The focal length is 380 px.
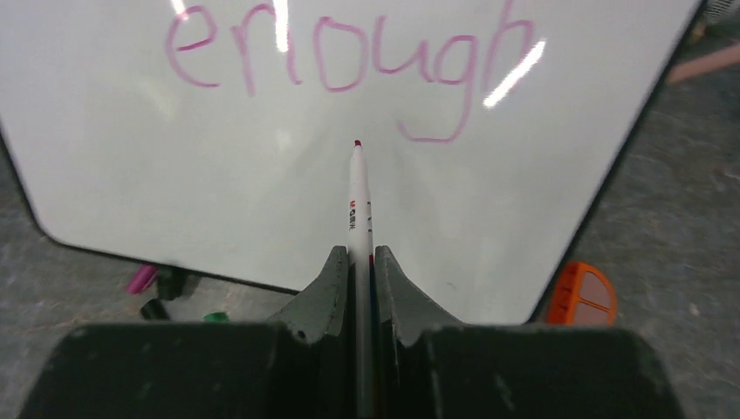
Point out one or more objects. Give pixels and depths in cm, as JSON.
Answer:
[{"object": "white marker", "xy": [359, 205], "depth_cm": 15.3}]

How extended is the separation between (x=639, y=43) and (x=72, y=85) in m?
0.336

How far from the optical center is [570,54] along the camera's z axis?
19.9 centimetres

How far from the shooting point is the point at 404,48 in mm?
208

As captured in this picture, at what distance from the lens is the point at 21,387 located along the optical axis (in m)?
0.311

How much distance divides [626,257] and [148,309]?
17.23 inches

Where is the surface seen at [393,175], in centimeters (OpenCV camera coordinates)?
(1.6, -2.4, 24.8)

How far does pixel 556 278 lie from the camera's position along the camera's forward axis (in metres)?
0.275

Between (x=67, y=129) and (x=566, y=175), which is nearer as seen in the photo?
(x=566, y=175)

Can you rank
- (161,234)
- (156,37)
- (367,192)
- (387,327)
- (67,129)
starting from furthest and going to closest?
(161,234)
(67,129)
(156,37)
(367,192)
(387,327)

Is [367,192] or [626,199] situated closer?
[367,192]

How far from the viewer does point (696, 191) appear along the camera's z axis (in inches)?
14.81

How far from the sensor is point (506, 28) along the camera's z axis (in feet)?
0.645

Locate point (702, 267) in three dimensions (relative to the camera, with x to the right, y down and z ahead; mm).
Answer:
(321, 54, 358)

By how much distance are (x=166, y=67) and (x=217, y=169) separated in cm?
7.0

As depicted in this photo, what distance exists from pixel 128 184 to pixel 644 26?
338 millimetres

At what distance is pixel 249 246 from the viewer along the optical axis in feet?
0.965

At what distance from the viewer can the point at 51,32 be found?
228 millimetres
